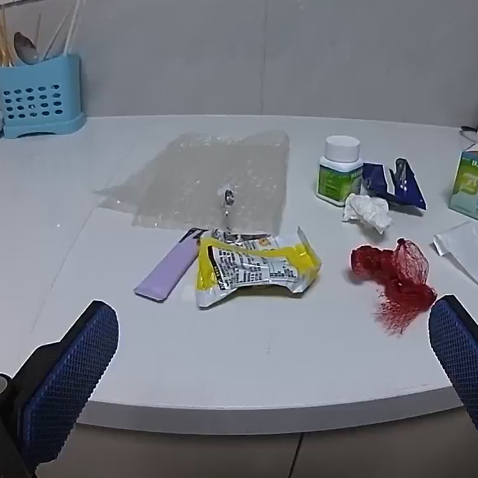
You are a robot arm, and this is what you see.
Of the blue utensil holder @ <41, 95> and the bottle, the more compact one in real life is the bottle.
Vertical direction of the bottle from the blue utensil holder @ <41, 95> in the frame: down
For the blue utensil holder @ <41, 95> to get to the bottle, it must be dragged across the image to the right.
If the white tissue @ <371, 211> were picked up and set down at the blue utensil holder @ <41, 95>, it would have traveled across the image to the left.
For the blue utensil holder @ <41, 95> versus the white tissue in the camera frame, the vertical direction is up.
